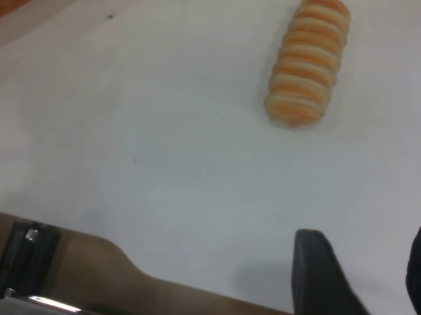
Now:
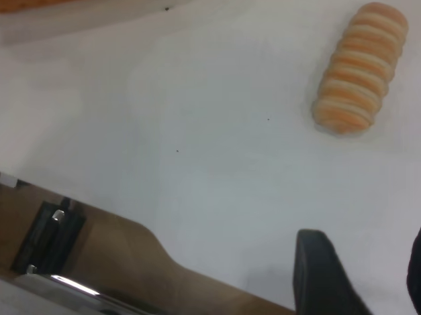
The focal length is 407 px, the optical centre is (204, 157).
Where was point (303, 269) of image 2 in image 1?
on the gripper
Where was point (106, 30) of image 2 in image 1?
[50, 44]
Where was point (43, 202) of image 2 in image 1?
[15, 223]
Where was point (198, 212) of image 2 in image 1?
[162, 220]
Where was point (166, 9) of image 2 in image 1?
[110, 16]
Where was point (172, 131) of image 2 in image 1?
[128, 141]
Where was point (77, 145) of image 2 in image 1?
[31, 164]
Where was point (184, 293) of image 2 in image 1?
[169, 299]
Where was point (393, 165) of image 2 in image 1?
[348, 153]
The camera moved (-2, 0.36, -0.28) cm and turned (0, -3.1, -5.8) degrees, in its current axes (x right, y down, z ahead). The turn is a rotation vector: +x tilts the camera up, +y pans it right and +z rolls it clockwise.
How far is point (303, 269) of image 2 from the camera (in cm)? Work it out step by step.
Same point in image 1: it moves with the camera, so can't triangulate
Depth ≈ 10.5 cm
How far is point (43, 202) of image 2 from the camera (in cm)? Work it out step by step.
Same point in image 1: (15, 223)
Lens distortion: small
Corrected for the turn = (15, 223) rotated by (0, 3.1, 5.8) degrees = (36, 204)
Shift in x = 36 - 43 = -7 px, too small to triangulate
Depth ≈ 120.5 cm
